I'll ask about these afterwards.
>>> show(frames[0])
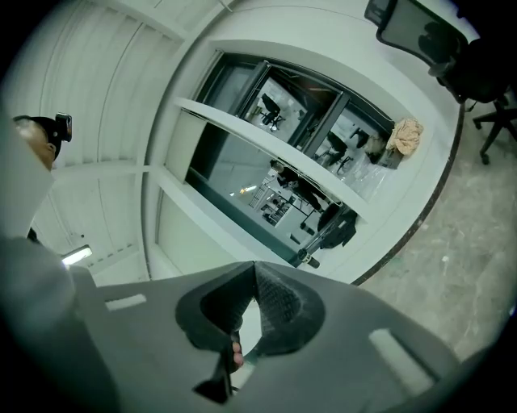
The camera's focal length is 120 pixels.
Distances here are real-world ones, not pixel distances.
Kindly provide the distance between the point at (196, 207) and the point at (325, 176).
My estimate is 109.9 cm.
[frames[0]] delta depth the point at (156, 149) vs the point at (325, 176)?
Just about 45.4 cm.
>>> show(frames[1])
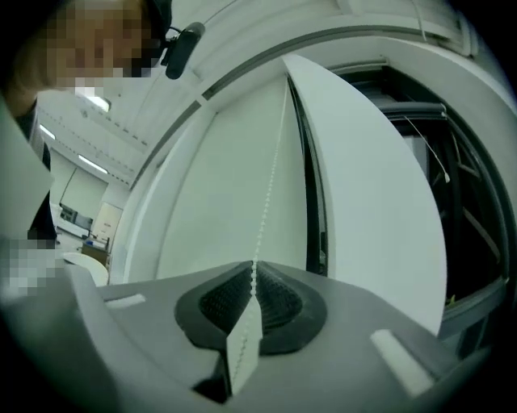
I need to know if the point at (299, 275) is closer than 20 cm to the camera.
yes
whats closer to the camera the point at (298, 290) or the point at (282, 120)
The closer one is the point at (298, 290).
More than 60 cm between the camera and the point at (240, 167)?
no
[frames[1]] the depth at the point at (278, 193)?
Around 26.7 cm.
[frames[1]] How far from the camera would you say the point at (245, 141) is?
About 45.2 cm from the camera.
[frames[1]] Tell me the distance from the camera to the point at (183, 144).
I'd say 71.3 cm.
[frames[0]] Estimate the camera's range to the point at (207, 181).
Estimated at 157.3 cm.
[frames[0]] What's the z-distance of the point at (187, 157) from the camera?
Roughly 114.4 cm from the viewpoint.
